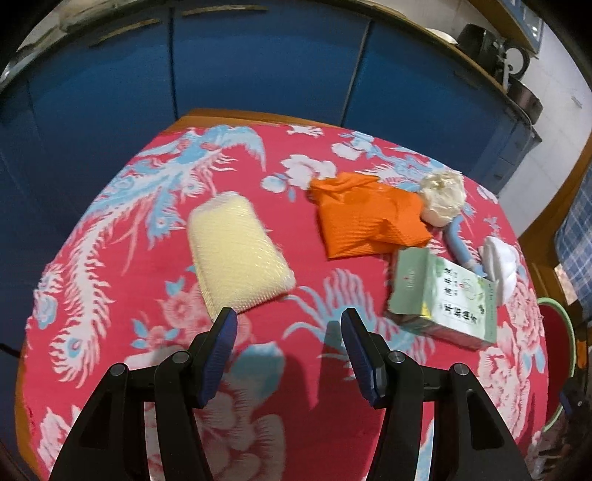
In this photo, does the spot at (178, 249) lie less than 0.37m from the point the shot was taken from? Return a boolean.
true
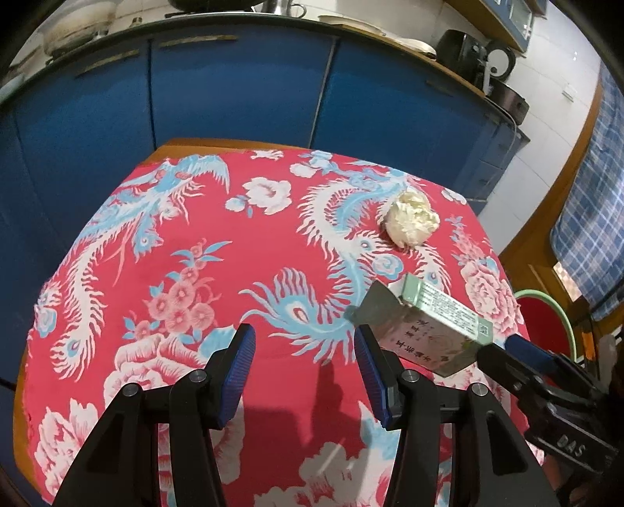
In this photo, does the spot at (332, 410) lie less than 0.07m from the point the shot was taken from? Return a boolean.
false
